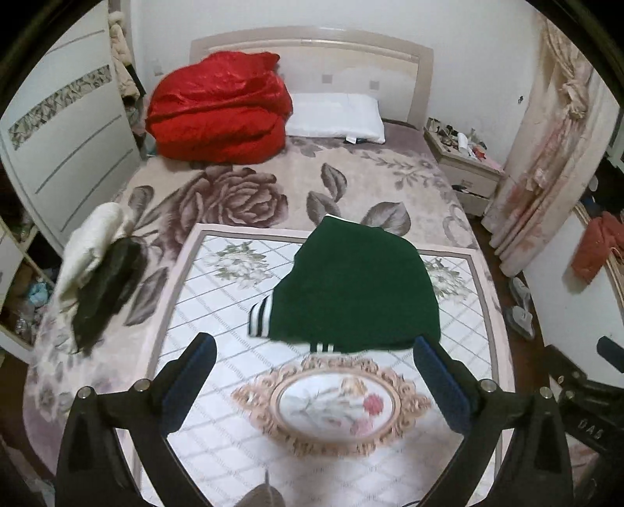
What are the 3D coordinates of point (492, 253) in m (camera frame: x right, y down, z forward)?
(1.137, -0.061, 1.220)

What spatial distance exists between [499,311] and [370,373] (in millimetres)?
416

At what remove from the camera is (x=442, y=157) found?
1.067 meters

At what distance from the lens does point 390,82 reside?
1.005 metres

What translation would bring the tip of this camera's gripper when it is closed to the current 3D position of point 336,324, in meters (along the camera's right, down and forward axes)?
(0.044, 0.090, 0.346)

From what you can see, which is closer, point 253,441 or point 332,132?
point 253,441

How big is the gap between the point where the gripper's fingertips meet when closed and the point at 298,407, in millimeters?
332

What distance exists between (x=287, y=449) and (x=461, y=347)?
421 mm

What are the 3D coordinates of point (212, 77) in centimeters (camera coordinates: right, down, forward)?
(-38.8, -70.7, 64.0)

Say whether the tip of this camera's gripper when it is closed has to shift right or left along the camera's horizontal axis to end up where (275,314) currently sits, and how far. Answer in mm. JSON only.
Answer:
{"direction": "left", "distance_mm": 81}

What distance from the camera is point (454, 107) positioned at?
108.1 cm

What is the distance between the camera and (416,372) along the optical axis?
16.31 inches

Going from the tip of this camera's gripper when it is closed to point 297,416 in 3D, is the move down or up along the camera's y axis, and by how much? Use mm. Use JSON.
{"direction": "down", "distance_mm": 239}

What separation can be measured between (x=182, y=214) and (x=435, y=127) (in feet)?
4.763

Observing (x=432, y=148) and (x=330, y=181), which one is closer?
(x=330, y=181)

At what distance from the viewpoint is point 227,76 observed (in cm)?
64.8

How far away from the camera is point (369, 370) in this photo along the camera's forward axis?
1.376 feet

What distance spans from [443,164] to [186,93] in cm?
128.1

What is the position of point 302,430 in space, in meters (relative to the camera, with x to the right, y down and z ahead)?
(-0.022, 0.296, 0.347)

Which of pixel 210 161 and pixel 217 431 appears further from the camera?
pixel 210 161

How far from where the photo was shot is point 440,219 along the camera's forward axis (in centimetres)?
69.3

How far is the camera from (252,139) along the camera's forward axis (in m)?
0.768

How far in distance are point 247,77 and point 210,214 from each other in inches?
21.59

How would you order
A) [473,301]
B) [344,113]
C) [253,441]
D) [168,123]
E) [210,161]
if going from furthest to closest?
1. [344,113]
2. [210,161]
3. [168,123]
4. [473,301]
5. [253,441]

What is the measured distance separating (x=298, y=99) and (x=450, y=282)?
113.5 centimetres

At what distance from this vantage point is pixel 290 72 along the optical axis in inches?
39.56

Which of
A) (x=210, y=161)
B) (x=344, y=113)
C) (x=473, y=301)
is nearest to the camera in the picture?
(x=473, y=301)
